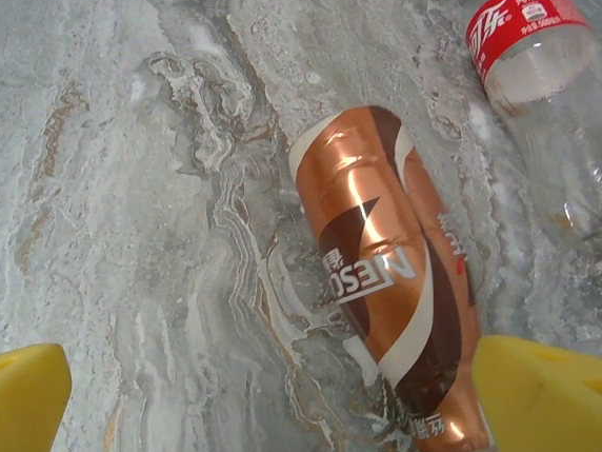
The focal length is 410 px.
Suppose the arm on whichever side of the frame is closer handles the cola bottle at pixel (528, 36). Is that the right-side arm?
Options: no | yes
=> yes
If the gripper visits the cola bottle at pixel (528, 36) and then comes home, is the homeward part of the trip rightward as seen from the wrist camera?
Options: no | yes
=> no
